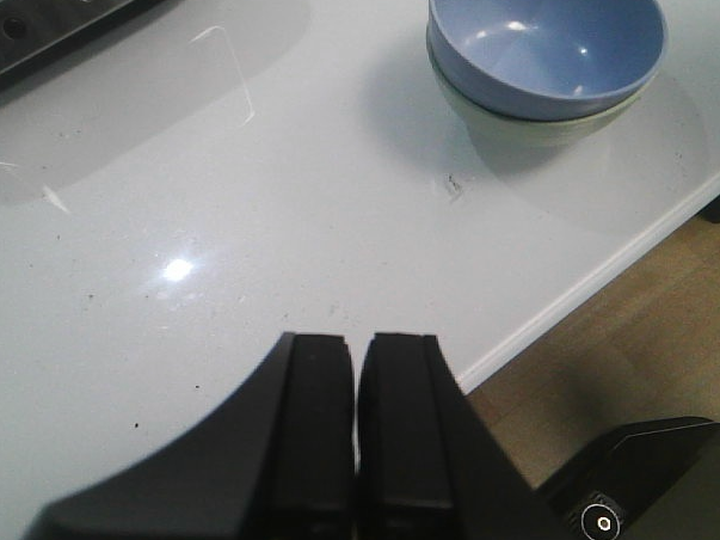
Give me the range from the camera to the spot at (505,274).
33.9cm

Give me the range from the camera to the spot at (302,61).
41.8cm

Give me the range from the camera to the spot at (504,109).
30.5cm

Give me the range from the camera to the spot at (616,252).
33.8cm

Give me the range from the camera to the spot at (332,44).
42.0cm

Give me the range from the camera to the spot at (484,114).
31.4cm

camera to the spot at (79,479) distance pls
32.2cm

